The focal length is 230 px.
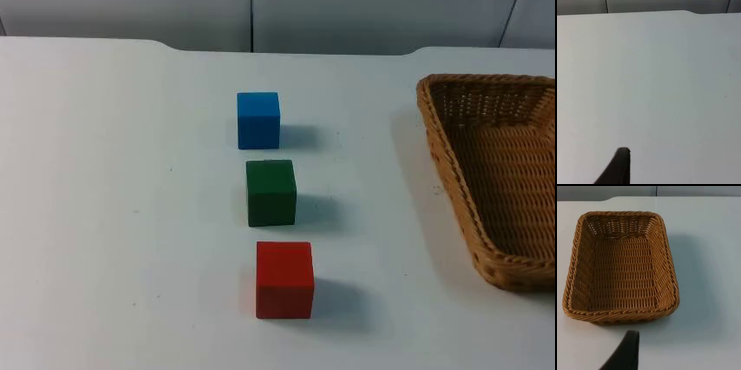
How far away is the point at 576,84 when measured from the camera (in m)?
0.547

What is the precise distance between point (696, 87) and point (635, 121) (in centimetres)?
16.5

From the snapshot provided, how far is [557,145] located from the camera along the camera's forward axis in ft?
1.446

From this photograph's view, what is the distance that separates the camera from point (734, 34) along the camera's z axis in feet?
2.210

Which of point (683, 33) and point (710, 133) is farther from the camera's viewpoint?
point (683, 33)

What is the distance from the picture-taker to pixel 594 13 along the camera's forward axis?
75.7cm

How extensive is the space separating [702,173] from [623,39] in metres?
0.418

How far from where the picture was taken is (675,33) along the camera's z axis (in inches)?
26.74

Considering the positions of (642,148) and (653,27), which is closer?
(642,148)

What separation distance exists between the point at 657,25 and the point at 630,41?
0.110m

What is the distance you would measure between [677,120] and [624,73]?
0.182 metres

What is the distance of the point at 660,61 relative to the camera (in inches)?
23.63

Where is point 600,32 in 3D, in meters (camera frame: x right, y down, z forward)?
(-0.141, -0.174, 0.688)

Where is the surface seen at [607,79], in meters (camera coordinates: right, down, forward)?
(-0.099, -0.030, 0.558)

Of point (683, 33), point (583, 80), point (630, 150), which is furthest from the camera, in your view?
point (683, 33)

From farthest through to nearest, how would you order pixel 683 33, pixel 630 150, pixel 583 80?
pixel 683 33 > pixel 583 80 > pixel 630 150

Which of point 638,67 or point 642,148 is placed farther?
point 638,67

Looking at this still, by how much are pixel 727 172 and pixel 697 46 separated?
34.7 centimetres

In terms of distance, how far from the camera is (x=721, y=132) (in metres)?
0.460

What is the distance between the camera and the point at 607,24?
71.4cm

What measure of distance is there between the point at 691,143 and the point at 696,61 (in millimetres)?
235

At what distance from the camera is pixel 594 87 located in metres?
0.539

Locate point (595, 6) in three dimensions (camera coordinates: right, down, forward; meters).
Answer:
(-0.183, -0.289, 0.800)
